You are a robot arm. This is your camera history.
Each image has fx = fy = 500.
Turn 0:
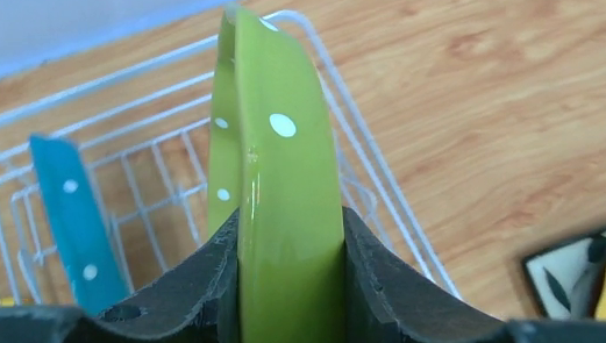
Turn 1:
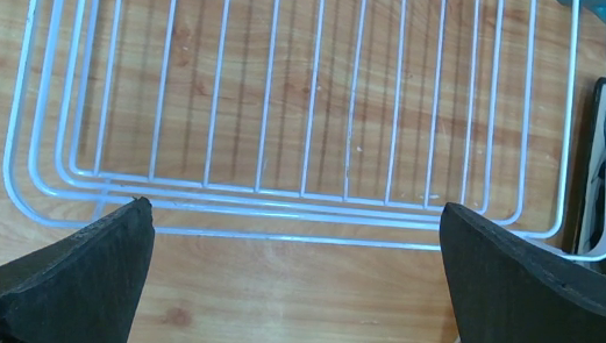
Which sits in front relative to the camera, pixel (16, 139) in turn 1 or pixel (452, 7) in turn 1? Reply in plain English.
Pixel (16, 139) in turn 1 is nearer the lens.
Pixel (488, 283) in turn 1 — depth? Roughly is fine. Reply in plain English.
Close to 0.11 metres.
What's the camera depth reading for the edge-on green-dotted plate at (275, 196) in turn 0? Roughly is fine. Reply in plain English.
I'd estimate 0.10 metres.
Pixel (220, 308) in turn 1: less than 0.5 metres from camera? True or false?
true
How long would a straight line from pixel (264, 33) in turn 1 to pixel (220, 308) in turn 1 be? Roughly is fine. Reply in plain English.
Close to 0.18 metres.
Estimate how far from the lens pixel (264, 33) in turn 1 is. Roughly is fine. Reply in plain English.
About 0.33 metres.
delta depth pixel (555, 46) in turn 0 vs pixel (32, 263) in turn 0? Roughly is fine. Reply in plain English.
0.10 metres behind.
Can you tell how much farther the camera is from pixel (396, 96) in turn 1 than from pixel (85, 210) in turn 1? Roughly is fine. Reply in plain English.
Close to 0.07 metres.
